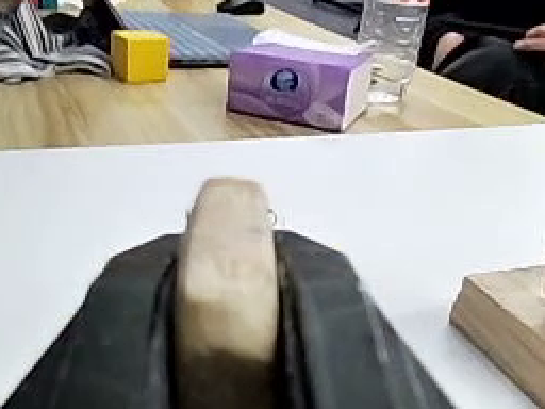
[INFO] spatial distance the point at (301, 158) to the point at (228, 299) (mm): 353
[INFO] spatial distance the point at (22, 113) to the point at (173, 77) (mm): 195
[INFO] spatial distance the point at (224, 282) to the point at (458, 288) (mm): 257
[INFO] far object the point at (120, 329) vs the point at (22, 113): point at (22, 113)
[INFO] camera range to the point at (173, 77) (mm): 658
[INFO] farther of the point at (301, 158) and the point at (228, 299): point at (301, 158)
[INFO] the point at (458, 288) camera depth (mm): 312
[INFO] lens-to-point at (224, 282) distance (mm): 74
